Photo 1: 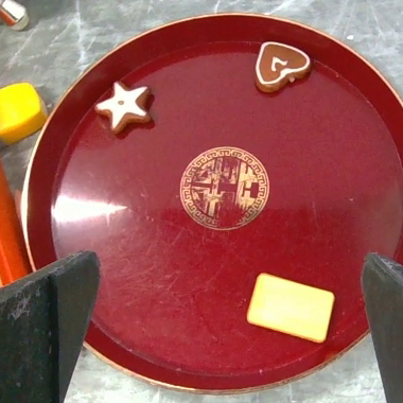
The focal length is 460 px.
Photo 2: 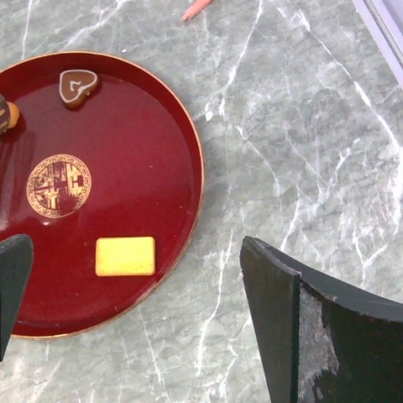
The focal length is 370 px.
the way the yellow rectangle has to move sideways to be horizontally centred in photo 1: left.
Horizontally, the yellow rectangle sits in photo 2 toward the left.
